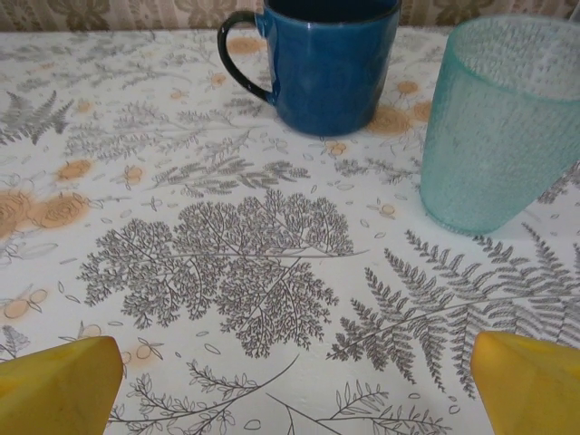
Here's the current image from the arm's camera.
Question: Is the teal tumbler near 503,127 left or right of the fingertips from this viewpoint?
A: left B: right
Answer: B: right

Question: Assuming the fingertips can cover 7 centimeters in a straight line, is the blue mug near 332,63 too far for them to reach?
A: Yes B: No
Answer: A: Yes

Question: In camera depth, does carrying the blue mug near 332,63 to the teal tumbler near 503,127 take it farther from the lens or closer to the lens?
A: farther B: closer
Answer: B: closer

